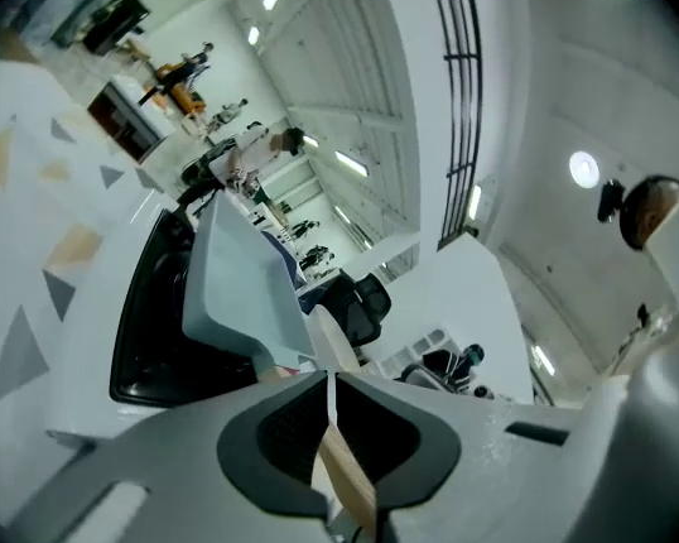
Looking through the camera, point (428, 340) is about 274.2 cm away.
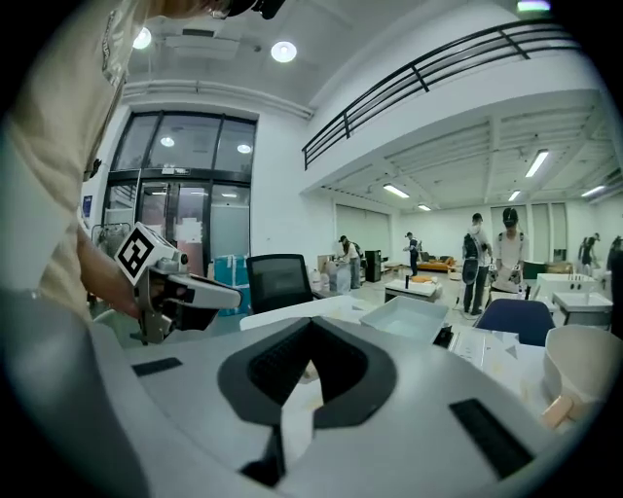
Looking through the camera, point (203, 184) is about 267.4 cm away.
